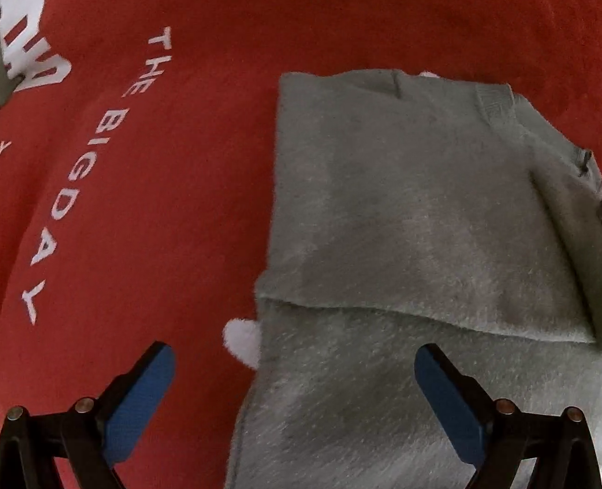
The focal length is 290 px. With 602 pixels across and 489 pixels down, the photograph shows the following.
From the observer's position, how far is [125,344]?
0.533 ft

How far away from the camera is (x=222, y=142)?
20.1 cm

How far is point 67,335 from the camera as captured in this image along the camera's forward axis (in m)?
0.163

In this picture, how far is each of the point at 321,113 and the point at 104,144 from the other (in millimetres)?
196

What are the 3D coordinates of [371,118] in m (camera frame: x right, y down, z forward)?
(0.053, -0.094, 0.196)

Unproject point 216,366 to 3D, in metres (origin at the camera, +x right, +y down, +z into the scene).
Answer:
(-0.052, 0.074, 0.160)

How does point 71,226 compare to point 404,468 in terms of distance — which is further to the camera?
point 71,226

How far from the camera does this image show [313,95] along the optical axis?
20.2 centimetres

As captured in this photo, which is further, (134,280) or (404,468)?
(134,280)

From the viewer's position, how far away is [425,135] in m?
0.194

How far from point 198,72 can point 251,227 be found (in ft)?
0.562

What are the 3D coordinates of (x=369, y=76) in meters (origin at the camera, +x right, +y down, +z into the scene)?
(0.059, -0.143, 0.209)

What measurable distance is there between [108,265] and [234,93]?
17.0 centimetres

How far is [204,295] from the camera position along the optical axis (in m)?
0.172

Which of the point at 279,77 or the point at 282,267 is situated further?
the point at 279,77

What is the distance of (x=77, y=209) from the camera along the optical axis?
190 millimetres

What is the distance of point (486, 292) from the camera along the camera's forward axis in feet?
0.522

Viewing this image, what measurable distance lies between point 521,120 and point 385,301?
22.9 cm

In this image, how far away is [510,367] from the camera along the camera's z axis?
0.471 ft

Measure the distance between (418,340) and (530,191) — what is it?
0.173 meters

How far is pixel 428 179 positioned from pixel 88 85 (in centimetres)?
37.5
